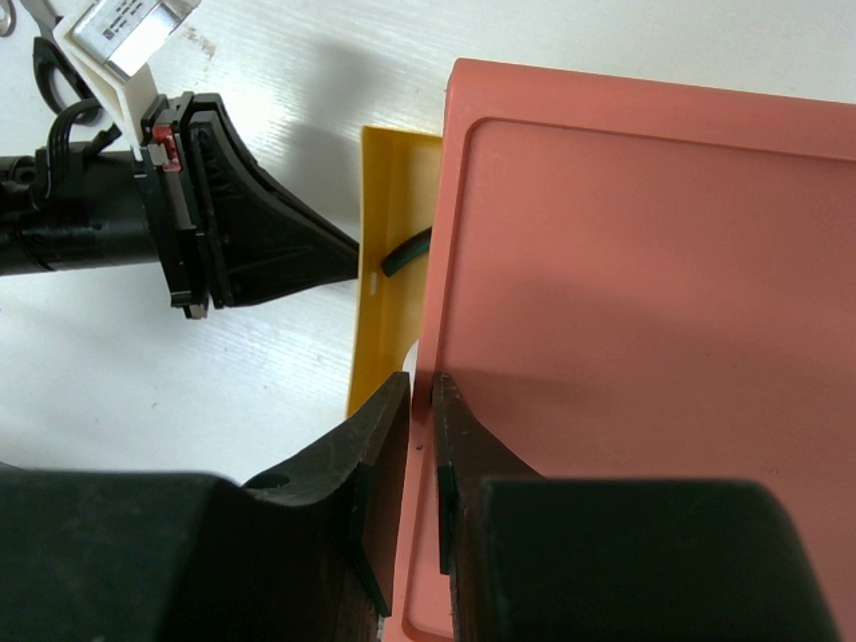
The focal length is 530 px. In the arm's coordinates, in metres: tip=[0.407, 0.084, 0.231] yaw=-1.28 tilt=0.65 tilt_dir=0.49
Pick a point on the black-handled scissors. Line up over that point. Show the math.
Black-handled scissors: at (48, 60)
Spot straight below the gripper: (419, 384)
Offset right in the picture ≈ -0.296 m
Offset up in the picture ≈ 0.141 m
Picture right, in the arm's axes = (cos(yaw), sin(yaw)) = (cos(-1.28), sin(-1.28)) = (0.287, -0.958)
Picture up, in the arm's axes = (-sin(yaw), cos(yaw)) = (0.958, 0.287)
Move = offset right * picture right + offset up * picture up = -0.296 * (0.287, -0.958) + 0.141 * (0.958, 0.287) = (0.050, 0.324) m
New position = tip + move = (0.407, 0.084) + (0.050, 0.324) = (0.457, 0.408) m
Length of the move = sqrt(0.050^2 + 0.324^2) = 0.328 m
Already lined up (within 0.02 m)? 0.328 >= 0.02, so no
